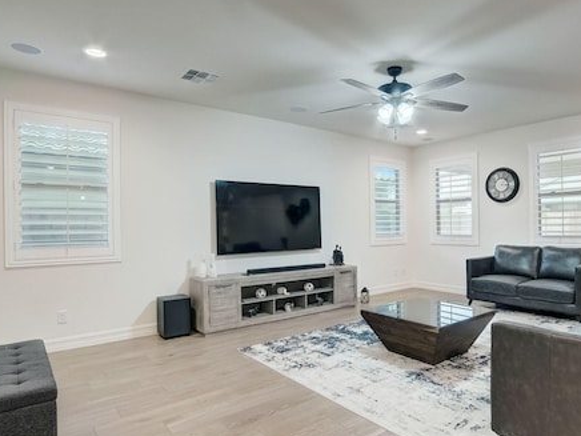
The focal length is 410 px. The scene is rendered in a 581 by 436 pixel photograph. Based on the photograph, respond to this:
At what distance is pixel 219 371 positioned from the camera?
3550 mm

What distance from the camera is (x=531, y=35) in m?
3.01

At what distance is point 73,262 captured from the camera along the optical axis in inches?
177

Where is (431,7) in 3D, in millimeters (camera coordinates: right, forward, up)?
(981, 2723, 1455)

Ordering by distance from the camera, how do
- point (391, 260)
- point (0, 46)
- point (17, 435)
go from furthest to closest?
point (391, 260)
point (0, 46)
point (17, 435)

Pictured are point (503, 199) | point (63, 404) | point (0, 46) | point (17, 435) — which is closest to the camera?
point (17, 435)

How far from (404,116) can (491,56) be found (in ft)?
3.00

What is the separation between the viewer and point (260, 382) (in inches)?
128

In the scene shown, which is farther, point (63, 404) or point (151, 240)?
point (151, 240)

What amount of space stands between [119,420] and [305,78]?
3.31m

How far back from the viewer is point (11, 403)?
2.13 meters

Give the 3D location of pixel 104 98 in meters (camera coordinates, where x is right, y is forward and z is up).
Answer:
(-1.96, 4.71, 1.29)

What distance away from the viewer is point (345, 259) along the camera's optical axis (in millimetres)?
6543

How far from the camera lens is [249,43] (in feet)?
11.3

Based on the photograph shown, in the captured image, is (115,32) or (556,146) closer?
(115,32)

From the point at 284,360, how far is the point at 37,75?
3.68 m

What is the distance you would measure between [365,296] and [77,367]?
3808 mm

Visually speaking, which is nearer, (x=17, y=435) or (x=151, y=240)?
(x=17, y=435)

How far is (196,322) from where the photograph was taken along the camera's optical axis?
16.0ft

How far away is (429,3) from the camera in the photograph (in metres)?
2.67

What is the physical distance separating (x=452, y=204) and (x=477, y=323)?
385cm

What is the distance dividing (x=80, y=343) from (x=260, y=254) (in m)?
2.25

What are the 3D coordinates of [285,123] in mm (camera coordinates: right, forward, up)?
(-32, 5971, 1370)
